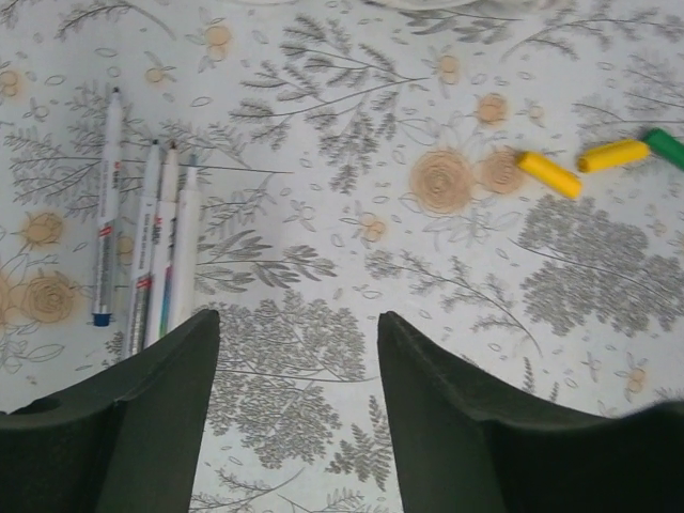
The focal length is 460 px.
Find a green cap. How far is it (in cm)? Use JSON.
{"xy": [667, 146], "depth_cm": 28.9}
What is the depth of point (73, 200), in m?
0.257
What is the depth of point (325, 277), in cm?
27.6
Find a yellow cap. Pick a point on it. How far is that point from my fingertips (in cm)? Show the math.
Where the fingertips would meet: pixel (297, 321), depth ≈ 14.9 cm
Yellow cap: pixel (554, 175), depth ≈ 28.1 cm
Ahead = object depth - fingertip depth = 28.1 - 14.9 = 13.2 cm
Right of the fingertips ≈ 15.5 cm
Down from the fingertips ≈ -7.1 cm
Distance = √(ahead² + right² + down²) = √(13.2² + 15.5² + (-7.1)²) = 21.6 cm
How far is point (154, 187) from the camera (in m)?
0.255
